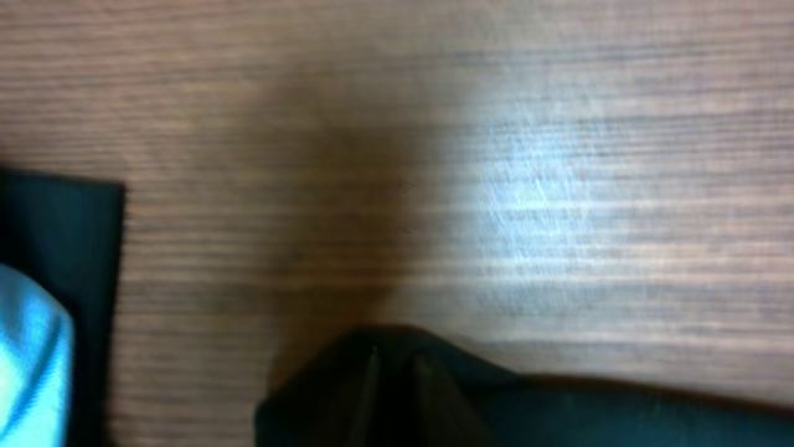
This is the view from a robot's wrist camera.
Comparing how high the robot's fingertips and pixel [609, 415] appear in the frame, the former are higher.
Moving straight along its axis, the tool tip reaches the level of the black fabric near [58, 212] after 2.2 cm.
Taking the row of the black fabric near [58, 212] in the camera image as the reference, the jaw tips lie below it.
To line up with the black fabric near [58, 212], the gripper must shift left.
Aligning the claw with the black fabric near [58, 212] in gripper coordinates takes 8.6 cm left and 3.0 cm up.
